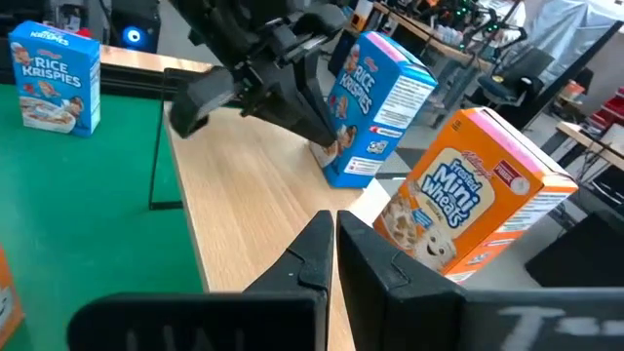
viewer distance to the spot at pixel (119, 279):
12 in
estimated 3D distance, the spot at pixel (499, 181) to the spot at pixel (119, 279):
13 in
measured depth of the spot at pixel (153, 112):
20 in
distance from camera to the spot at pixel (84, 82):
15 in
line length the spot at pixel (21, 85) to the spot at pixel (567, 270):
100 in
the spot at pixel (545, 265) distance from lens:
79 in
